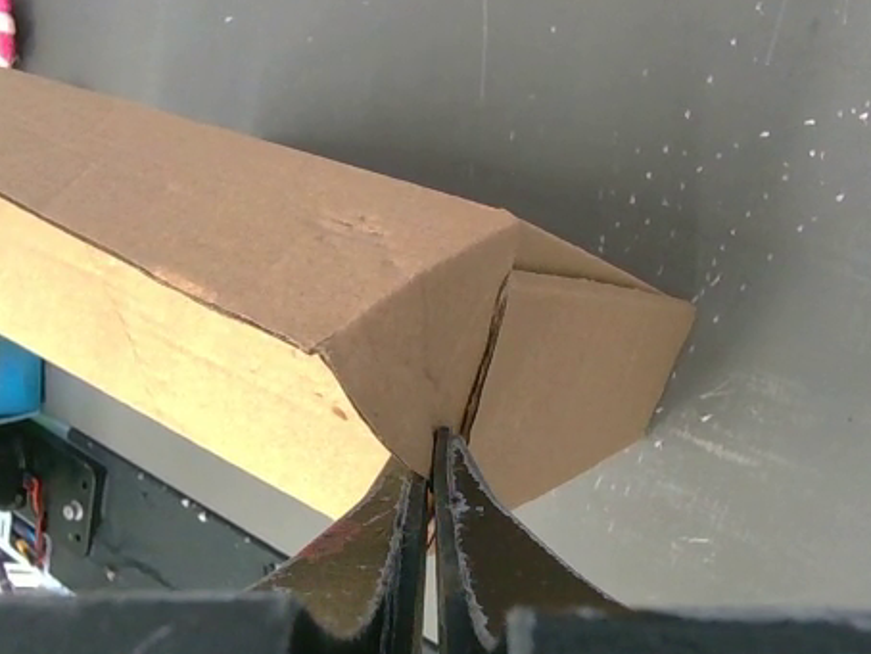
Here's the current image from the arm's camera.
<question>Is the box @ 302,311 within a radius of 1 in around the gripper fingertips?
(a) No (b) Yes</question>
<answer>(a) No</answer>
